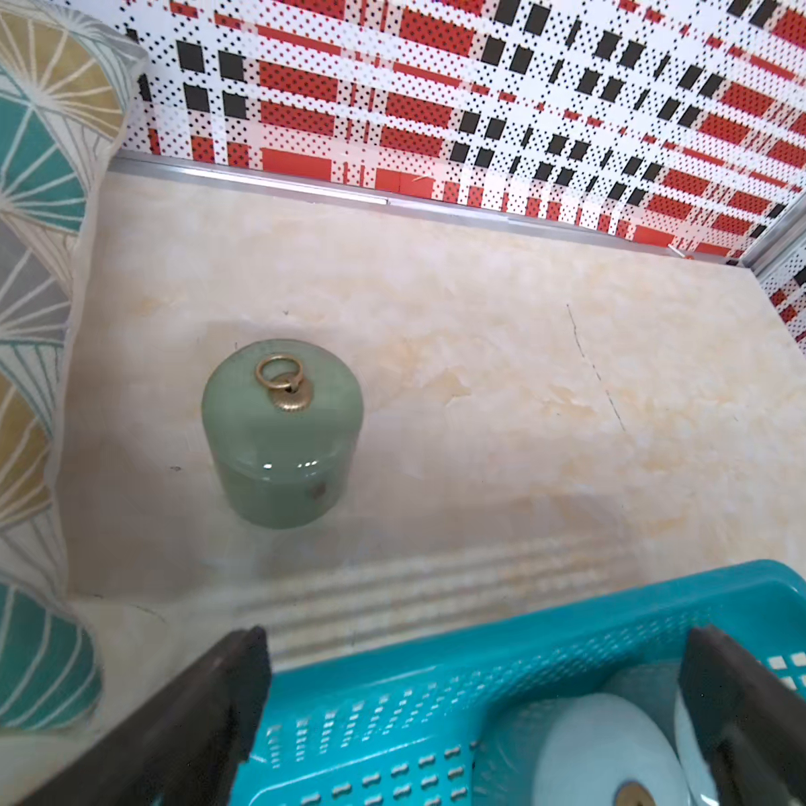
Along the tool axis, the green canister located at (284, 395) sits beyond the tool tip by 14.8 centimetres.
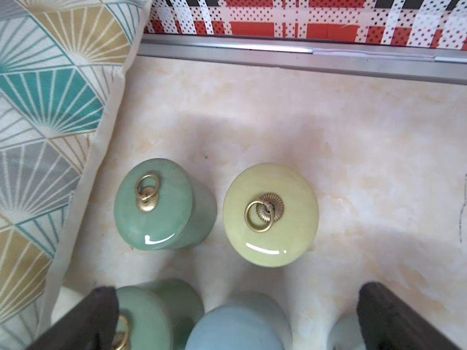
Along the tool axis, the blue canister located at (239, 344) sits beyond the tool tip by 4.9 centimetres.
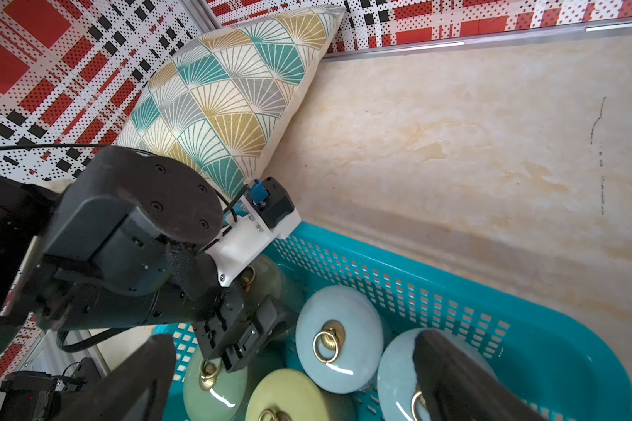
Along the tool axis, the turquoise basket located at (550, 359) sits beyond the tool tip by 4.8 centimetres.
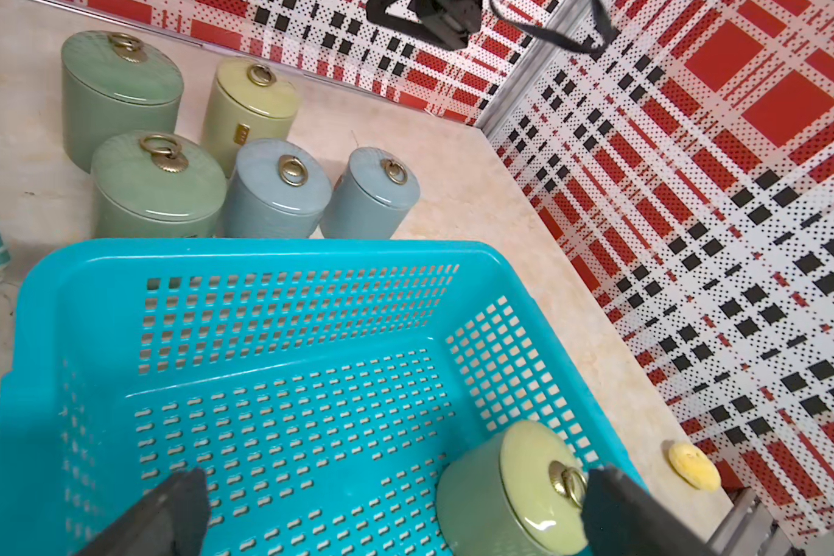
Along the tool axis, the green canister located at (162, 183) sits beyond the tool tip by 19.6 centimetres.
